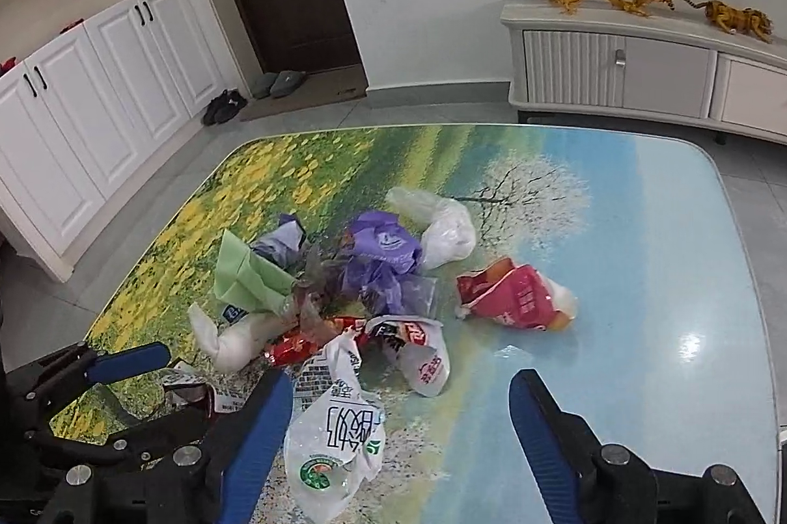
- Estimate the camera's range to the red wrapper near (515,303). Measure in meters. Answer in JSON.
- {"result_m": 0.222}
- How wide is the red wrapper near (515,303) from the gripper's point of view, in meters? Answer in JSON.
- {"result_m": 0.038}
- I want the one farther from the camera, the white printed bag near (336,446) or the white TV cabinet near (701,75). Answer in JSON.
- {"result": "white TV cabinet"}
